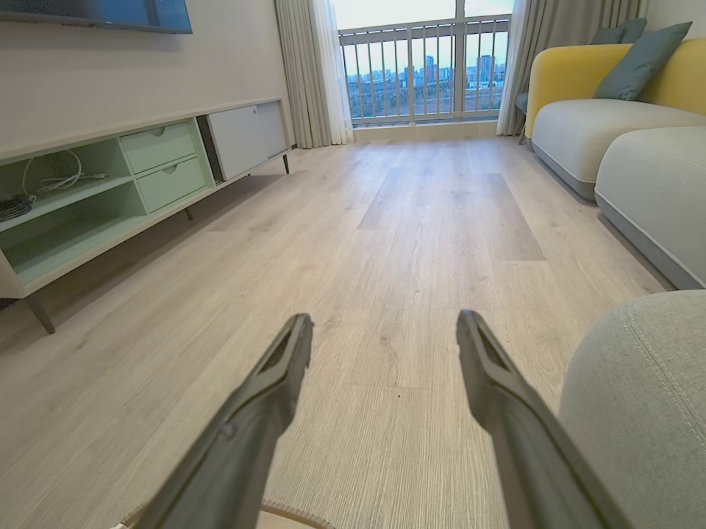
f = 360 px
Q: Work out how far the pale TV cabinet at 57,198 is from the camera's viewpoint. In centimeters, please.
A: around 124.3 cm
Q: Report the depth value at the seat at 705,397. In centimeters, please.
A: around 28.1 cm
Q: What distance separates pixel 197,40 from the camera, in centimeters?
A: around 240.5 cm
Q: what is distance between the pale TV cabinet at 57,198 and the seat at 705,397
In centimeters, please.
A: around 161.1 cm
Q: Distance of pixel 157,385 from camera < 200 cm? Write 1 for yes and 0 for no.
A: 1
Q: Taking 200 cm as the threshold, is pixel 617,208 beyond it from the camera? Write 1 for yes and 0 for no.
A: 0
